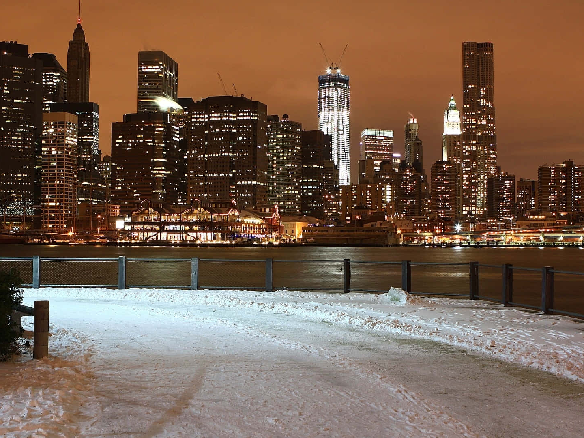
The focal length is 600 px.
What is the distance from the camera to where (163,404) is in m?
6.70

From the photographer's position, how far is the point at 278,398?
700cm

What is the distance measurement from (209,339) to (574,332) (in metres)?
7.21

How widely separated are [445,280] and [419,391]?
42.8 meters

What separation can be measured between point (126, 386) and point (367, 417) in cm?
301

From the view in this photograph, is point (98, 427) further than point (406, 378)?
No

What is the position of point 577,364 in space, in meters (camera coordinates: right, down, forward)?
(4.34, 2.22, 9.11)

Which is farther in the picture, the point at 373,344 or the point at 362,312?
the point at 362,312

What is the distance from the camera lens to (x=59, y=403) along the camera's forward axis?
6527 mm

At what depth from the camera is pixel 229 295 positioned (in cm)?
1793

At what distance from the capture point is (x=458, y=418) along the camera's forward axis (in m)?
6.51

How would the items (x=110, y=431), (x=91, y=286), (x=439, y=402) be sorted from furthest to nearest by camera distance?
(x=91, y=286) > (x=439, y=402) > (x=110, y=431)

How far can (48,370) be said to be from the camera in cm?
811

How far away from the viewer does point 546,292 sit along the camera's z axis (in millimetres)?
15024

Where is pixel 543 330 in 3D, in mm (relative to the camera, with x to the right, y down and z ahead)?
(5103, 2269, 12190)

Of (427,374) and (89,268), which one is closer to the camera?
(427,374)

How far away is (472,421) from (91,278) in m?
45.6

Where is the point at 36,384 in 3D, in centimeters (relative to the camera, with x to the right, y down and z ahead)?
(-307, 199, 730)

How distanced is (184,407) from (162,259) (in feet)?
48.2

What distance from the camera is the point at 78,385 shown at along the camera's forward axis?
7348 mm

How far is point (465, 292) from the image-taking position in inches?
1422

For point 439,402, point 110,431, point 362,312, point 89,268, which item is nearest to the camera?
point 110,431

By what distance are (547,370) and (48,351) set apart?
7.43 metres
